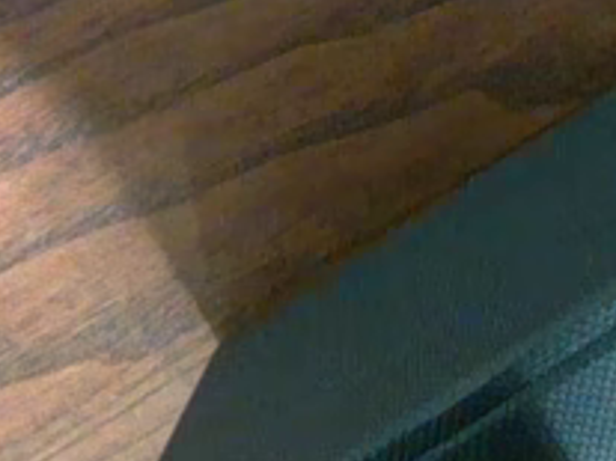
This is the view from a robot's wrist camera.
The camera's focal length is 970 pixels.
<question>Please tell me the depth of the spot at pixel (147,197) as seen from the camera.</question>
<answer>172 mm</answer>
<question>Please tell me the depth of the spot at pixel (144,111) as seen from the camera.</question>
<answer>168 mm</answer>
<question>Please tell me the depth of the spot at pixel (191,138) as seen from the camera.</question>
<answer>168 mm</answer>
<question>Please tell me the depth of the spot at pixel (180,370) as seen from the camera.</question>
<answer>179 mm</answer>
